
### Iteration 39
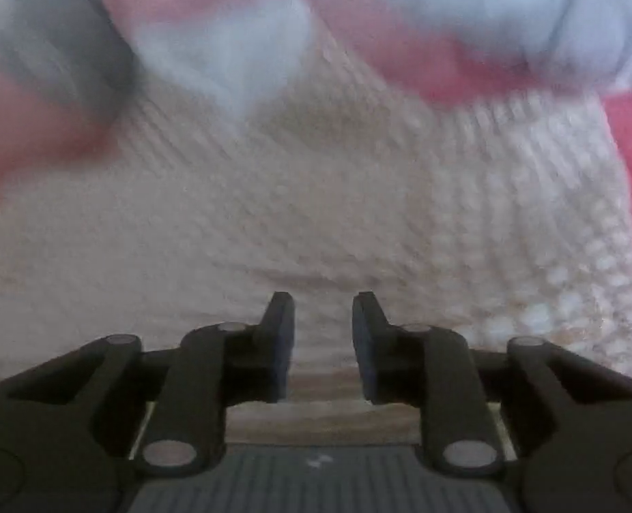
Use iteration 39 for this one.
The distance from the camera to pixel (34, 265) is 253 mm.

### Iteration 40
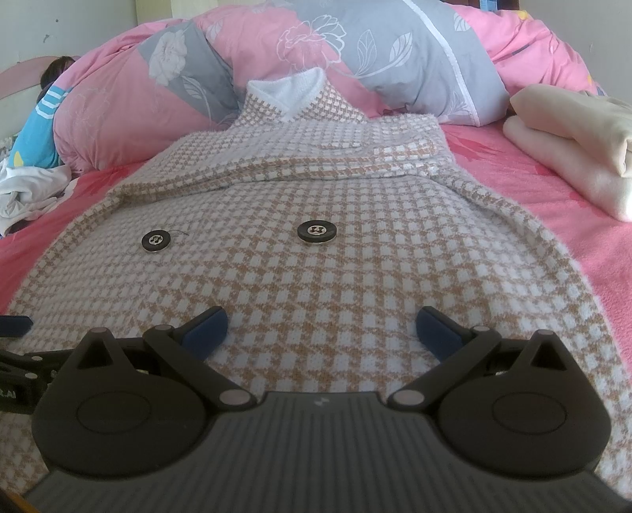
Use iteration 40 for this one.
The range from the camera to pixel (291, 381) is 113 mm.
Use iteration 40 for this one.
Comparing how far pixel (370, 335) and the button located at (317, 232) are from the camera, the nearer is pixel (370, 335).
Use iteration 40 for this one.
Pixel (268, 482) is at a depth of 36 mm.
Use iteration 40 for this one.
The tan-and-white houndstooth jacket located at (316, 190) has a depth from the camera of 266 mm.
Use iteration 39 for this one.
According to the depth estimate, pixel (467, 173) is 227 mm from the camera.
